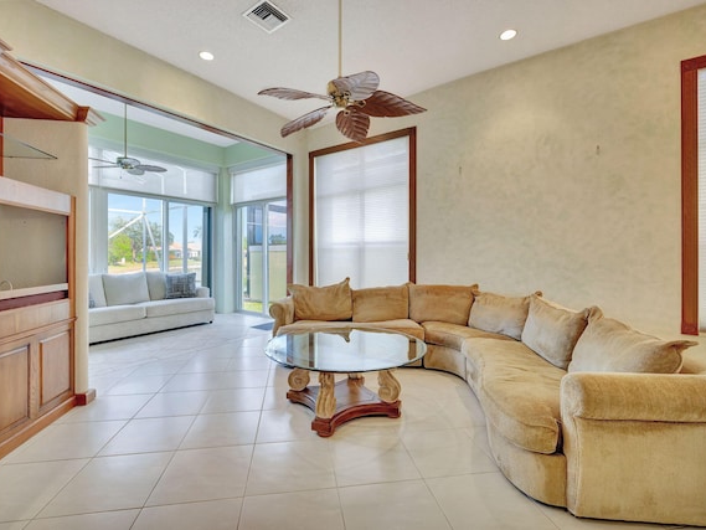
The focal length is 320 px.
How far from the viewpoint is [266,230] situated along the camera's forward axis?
6.49m

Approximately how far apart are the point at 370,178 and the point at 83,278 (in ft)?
11.7

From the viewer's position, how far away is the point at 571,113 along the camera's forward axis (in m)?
3.33

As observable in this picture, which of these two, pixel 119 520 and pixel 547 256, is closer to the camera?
pixel 119 520

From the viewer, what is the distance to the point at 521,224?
3.63 meters

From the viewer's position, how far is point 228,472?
1.76 meters

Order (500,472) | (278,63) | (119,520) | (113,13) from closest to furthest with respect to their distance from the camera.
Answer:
(119,520) → (500,472) → (113,13) → (278,63)

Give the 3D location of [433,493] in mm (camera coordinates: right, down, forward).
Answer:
(401, 1143, 1635)

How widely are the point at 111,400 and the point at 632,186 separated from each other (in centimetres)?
494

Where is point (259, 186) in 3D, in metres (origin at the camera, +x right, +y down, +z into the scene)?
(-1.87, -1.56, 6.45)

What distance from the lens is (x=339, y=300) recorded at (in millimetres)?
4064

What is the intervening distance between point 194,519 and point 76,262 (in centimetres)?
220

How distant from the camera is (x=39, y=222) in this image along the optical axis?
241cm

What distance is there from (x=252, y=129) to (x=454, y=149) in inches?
108

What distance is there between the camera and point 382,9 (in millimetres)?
2764

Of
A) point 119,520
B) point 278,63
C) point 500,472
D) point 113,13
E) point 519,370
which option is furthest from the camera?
point 278,63

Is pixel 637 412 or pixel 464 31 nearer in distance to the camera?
pixel 637 412

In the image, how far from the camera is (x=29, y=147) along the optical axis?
229cm

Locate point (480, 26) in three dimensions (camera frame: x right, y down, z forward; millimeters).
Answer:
(1175, -2198, 3021)

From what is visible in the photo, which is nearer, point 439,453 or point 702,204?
point 439,453

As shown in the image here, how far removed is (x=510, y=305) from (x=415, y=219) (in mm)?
1638

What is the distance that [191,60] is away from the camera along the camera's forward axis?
3.47m

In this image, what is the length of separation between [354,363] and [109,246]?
5.35 m
